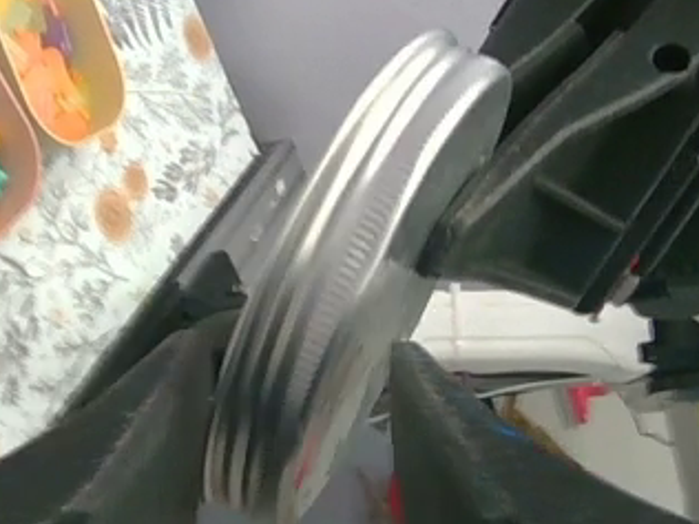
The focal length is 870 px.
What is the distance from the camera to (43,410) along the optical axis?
51.2 cm

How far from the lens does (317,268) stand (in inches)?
5.04

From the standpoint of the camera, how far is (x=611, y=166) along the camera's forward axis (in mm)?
213

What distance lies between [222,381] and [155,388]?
0.91 inches

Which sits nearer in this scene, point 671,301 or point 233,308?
point 671,301

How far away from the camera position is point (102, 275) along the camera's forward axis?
0.582 meters

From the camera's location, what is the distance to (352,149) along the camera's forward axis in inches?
5.10

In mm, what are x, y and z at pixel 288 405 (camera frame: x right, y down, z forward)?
(-9, 22, 131)

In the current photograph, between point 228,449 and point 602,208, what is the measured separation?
11.8 cm

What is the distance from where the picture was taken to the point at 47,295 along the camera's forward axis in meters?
0.530

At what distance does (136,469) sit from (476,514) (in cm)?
3.5

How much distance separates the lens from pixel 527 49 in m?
0.197

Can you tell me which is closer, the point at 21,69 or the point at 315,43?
the point at 21,69

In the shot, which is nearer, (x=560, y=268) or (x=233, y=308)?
(x=560, y=268)

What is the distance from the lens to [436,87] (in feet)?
0.428

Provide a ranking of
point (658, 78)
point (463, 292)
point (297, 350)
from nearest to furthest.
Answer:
point (297, 350)
point (658, 78)
point (463, 292)

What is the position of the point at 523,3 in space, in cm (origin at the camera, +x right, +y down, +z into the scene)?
(4.1, -6.1, 20.6)

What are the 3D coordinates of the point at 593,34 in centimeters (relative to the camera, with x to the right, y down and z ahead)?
(5.8, -5.4, 20.8)

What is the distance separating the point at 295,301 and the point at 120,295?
49.1cm

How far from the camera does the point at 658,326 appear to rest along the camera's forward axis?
0.570m

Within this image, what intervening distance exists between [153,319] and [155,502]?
0.535 meters

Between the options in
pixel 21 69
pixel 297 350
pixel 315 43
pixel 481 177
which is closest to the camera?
pixel 297 350

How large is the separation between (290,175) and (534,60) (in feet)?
2.233
